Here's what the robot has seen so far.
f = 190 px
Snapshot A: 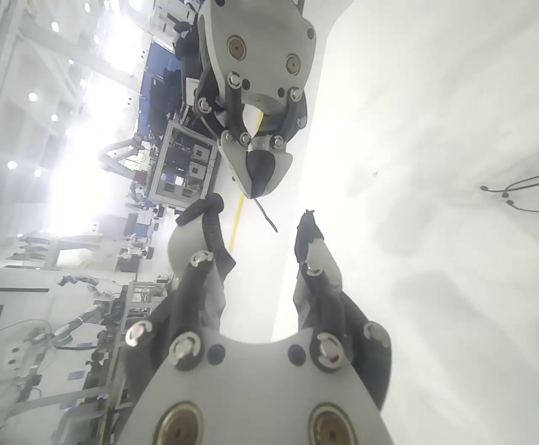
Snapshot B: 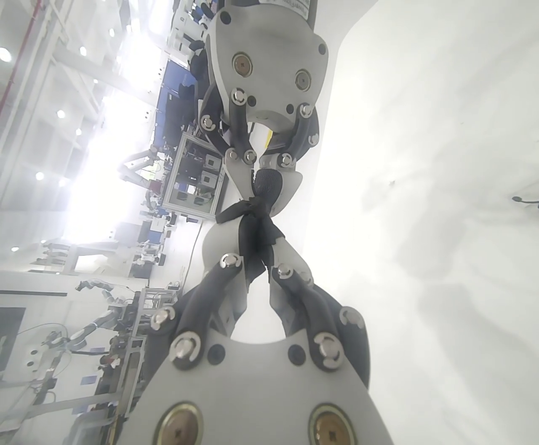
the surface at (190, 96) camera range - 2.90 m
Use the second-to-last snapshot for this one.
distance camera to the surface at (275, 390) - 0.05 m
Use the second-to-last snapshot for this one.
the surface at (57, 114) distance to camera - 4.56 m
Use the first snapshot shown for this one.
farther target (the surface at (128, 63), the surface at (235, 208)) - The surface at (128, 63)
